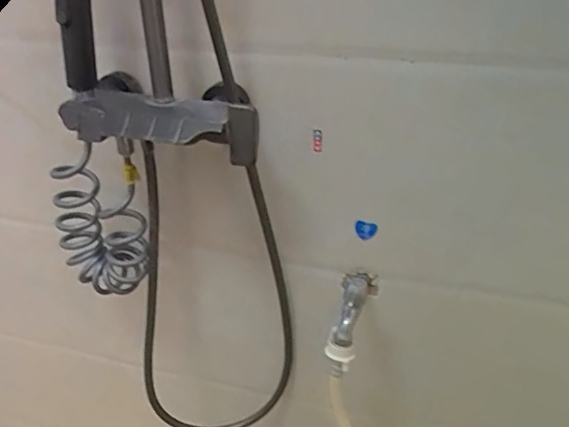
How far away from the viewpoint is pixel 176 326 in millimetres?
877

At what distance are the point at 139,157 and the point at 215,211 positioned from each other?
0.13 meters

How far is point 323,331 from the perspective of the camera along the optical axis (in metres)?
0.81

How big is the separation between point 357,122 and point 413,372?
0.38 meters

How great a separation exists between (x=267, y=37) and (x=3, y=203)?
589 millimetres

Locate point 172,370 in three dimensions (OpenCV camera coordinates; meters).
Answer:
(-0.207, 0.290, 0.955)

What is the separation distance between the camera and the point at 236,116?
54.9 centimetres

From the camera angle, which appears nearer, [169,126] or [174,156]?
[169,126]

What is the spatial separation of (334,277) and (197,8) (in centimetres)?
39.8

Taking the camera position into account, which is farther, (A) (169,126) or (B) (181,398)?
(B) (181,398)

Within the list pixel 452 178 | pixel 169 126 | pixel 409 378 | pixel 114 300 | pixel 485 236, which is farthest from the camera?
pixel 114 300

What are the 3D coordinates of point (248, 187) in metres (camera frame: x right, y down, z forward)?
(-0.047, -0.034, 0.681)

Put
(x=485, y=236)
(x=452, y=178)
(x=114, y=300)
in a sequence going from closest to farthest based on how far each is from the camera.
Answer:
1. (x=452, y=178)
2. (x=485, y=236)
3. (x=114, y=300)

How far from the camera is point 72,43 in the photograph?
576 mm

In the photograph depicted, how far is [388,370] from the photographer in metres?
0.77

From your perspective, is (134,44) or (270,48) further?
(134,44)

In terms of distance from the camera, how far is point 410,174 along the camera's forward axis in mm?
612

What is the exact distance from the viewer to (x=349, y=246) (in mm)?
708

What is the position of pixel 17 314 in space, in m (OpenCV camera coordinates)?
(-0.523, 0.198, 1.009)

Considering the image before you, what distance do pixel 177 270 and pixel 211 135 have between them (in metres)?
0.32

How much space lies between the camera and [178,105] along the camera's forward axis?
58.2 cm

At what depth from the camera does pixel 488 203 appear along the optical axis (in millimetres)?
649

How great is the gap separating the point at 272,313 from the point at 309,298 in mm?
68
